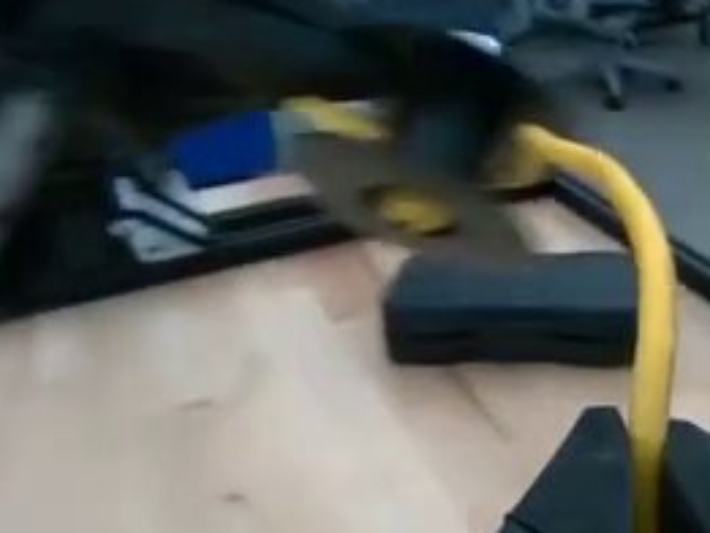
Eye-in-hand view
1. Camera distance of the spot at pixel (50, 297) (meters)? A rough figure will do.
Roughly 0.67 m.
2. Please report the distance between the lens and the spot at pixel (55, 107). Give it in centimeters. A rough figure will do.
24 cm.
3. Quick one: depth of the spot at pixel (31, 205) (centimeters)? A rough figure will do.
Its depth is about 25 cm.
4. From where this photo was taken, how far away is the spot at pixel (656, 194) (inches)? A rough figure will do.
Roughly 104 in.
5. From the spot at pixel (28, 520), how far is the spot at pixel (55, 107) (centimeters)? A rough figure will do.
Around 29 cm, point to point.
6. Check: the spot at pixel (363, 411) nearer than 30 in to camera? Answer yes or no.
Yes
